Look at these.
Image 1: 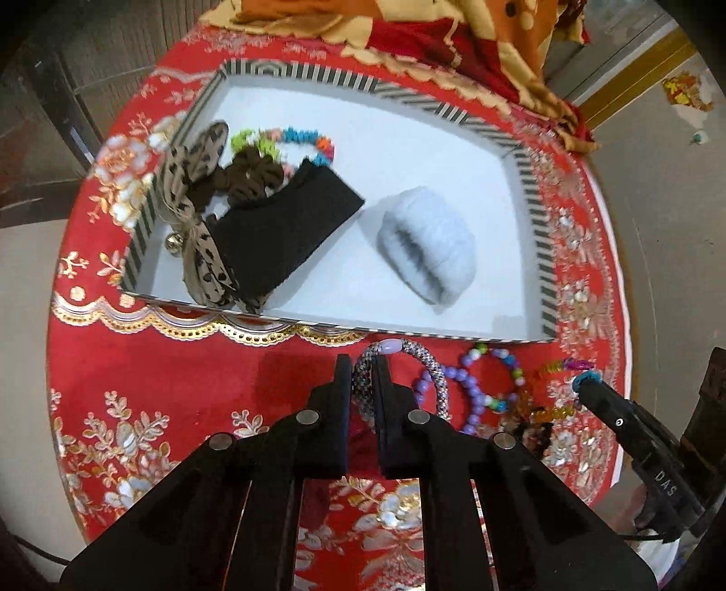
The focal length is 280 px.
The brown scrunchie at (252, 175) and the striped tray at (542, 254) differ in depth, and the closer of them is the brown scrunchie.
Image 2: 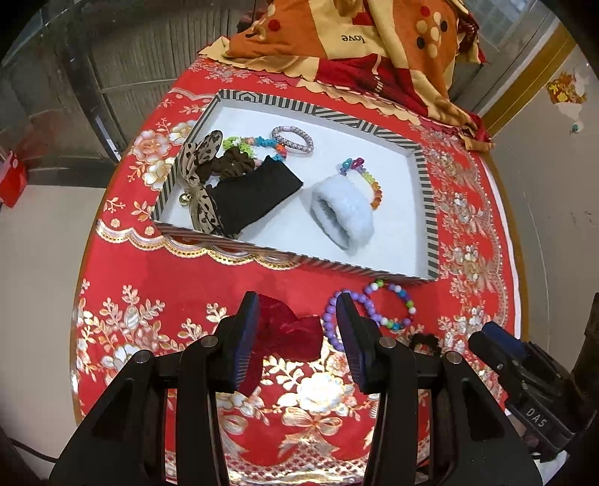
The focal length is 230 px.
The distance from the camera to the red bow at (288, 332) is 20.3cm.
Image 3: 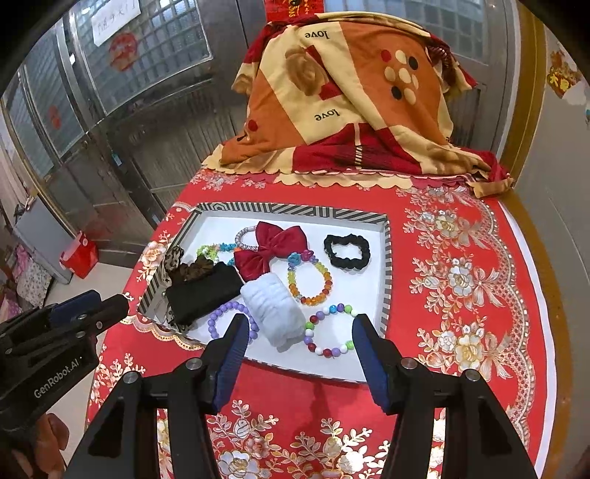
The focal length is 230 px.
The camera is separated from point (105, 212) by 114.3cm.
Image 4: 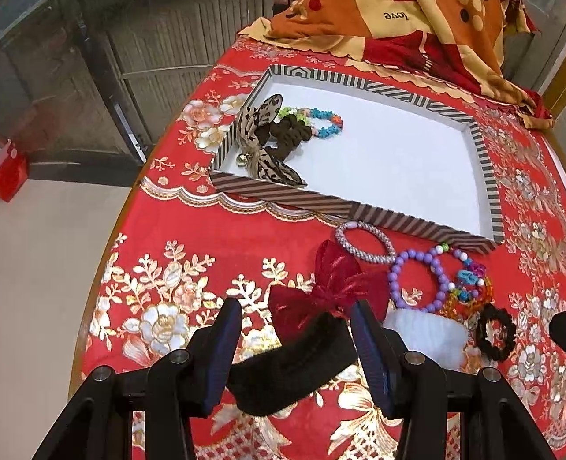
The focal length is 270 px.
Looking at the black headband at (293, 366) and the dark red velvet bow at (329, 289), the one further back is the dark red velvet bow.
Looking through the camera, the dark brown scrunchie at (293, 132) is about 29.7cm away.
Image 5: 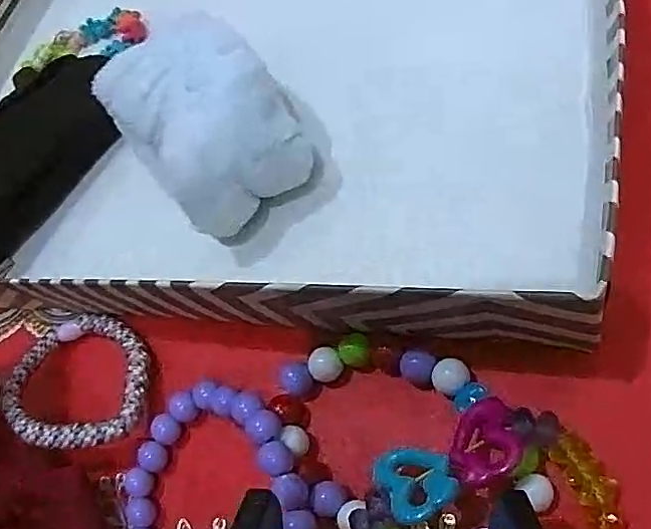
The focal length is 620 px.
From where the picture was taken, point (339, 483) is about 15.3cm away.
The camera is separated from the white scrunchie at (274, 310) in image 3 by 23.9cm.
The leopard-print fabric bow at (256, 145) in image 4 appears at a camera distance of 29.2cm.
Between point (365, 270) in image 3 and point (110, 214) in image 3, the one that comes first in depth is point (365, 270) in image 3.
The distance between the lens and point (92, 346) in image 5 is 20.7cm.
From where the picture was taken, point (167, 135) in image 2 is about 26.8cm away.
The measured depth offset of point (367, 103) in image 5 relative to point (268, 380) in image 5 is 2.9cm.
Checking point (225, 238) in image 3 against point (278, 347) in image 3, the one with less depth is point (278, 347) in image 3.
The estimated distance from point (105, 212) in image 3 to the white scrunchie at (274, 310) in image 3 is 164.9cm.
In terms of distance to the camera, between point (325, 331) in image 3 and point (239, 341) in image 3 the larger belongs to point (325, 331) in image 3.
